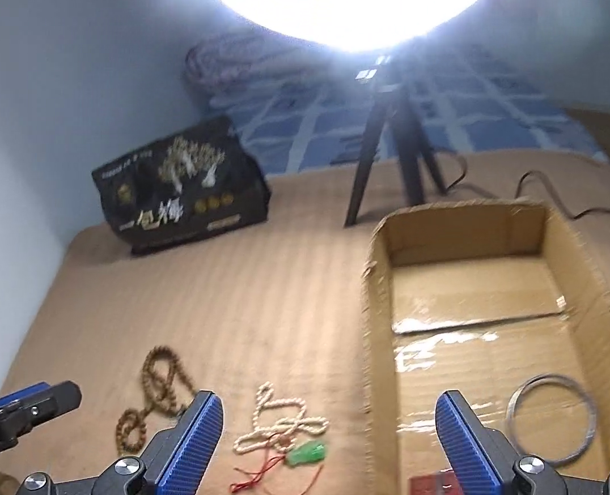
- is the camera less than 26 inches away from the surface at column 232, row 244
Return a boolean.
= True
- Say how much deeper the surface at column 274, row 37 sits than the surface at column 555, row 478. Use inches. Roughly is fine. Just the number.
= 33
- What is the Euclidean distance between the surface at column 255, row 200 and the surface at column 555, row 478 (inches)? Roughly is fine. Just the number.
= 17
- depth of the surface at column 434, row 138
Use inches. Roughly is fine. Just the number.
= 21
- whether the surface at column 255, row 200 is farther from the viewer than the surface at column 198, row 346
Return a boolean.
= True
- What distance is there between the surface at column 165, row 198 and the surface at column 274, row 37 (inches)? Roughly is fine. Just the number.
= 28
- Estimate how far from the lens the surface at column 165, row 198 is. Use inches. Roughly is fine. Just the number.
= 17
